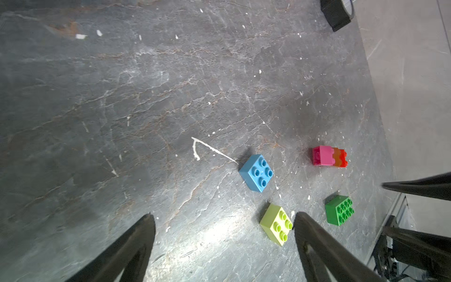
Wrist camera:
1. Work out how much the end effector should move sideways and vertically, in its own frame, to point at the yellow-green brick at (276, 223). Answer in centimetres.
It's 6.4 centimetres to the right and 9.4 centimetres down in the gripper's frame.
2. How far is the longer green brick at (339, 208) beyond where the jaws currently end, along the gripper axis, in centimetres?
It's 13.9 centimetres.
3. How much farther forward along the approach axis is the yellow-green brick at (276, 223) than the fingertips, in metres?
0.066 metres from the fingertips.
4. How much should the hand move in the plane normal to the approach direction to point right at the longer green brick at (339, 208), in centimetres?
The sideways and vertical offset from the gripper's axis to the longer green brick at (339, 208) is 21.0 centimetres to the right and 15.5 centimetres down.
